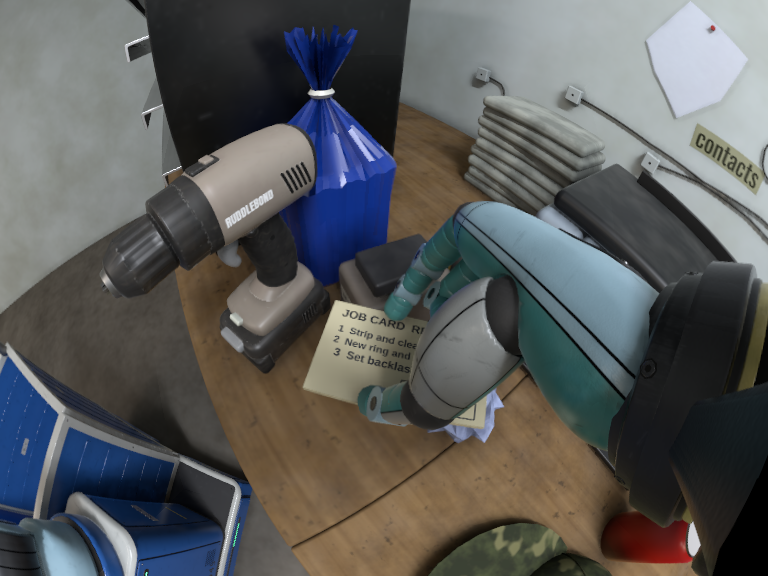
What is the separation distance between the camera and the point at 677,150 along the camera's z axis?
321 mm

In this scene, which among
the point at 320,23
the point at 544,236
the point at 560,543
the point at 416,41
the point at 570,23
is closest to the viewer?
the point at 544,236

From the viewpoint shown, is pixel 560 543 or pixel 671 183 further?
pixel 671 183

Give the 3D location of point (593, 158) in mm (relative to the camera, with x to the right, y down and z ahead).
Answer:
(346, -214, 372)

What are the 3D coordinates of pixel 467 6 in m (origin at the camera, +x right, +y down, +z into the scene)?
(0.220, -0.741, 0.507)

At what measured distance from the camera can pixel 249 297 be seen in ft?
0.93

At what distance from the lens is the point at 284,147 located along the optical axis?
0.627ft

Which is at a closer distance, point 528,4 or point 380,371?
point 380,371

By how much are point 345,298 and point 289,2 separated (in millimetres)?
354

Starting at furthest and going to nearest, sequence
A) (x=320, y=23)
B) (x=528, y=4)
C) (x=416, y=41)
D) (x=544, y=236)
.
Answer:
(x=416, y=41)
(x=528, y=4)
(x=320, y=23)
(x=544, y=236)

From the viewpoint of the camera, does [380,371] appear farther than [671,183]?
No

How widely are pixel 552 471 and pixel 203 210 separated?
404 millimetres

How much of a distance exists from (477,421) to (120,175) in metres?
2.35

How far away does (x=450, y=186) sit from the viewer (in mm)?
561

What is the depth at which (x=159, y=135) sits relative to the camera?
1.38 m

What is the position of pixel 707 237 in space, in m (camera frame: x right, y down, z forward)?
(0.514, -0.080, 0.262)

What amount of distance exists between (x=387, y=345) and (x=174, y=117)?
1.077 ft

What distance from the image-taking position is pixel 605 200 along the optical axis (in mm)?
275

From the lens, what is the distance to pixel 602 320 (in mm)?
53

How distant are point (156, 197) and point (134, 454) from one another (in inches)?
30.73

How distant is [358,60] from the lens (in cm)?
31.3

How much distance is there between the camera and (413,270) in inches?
7.66
